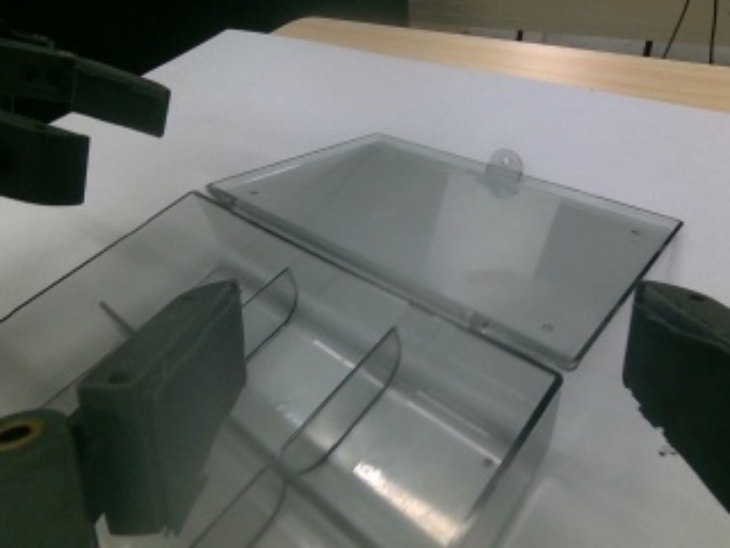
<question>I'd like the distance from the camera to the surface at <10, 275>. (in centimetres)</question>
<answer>29.6 centimetres</answer>
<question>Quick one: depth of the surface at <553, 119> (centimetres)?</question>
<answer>29.5 centimetres</answer>
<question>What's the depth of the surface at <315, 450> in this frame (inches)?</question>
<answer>6.7 inches</answer>
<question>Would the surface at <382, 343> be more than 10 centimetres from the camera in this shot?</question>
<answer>Yes</answer>
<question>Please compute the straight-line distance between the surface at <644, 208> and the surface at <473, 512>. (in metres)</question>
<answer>0.182 metres</answer>
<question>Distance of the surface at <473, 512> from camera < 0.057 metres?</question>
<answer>No</answer>
